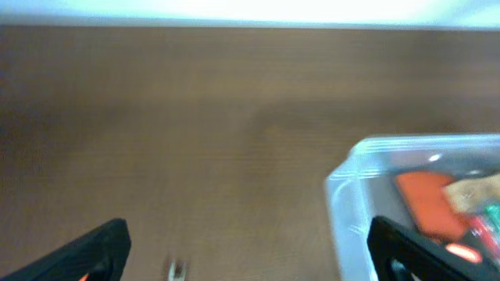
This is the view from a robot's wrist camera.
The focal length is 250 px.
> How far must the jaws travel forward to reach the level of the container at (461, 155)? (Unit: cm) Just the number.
19
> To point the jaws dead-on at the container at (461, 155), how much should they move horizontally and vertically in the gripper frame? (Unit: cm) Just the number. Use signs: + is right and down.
25, 7
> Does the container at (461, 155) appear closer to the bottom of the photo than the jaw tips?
no
